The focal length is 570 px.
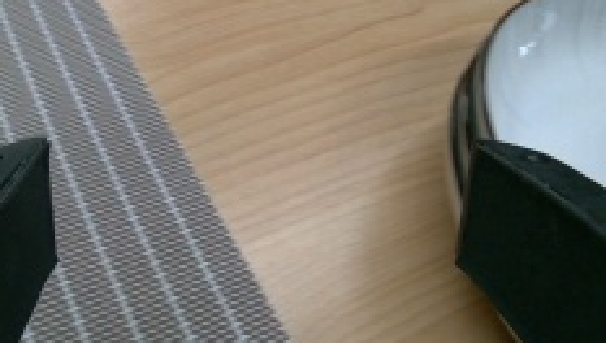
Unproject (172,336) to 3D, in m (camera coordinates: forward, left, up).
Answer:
(0.148, 0.035, -0.044)

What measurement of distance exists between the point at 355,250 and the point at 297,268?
0.81 inches

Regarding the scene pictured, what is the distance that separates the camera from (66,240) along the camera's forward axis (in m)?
0.154

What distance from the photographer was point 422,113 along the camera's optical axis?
0.229 m

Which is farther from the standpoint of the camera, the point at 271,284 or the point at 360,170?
the point at 360,170

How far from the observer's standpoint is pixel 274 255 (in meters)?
0.172

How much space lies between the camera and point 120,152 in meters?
0.177

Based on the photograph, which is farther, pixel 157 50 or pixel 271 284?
pixel 157 50

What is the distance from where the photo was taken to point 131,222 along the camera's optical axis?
0.163 meters

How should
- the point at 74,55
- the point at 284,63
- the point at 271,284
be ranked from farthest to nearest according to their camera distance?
the point at 284,63 > the point at 74,55 > the point at 271,284

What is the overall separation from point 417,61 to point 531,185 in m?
0.166

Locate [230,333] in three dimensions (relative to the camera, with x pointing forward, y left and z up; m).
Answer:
(0.154, 0.020, -0.044)

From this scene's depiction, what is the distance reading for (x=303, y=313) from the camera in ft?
0.541

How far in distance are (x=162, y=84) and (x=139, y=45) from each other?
0.072 feet

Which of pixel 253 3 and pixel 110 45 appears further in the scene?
pixel 253 3

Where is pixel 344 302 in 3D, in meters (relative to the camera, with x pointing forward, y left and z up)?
(0.171, -0.011, -0.038)

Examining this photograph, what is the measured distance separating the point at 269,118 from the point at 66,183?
0.075 m

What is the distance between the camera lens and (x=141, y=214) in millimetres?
166

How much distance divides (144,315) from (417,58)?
0.159m

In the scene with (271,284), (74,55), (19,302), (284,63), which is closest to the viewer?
(19,302)

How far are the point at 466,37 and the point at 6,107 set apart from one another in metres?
0.199

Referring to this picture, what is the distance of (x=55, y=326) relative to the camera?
0.140 m

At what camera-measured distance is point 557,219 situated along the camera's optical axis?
84 millimetres
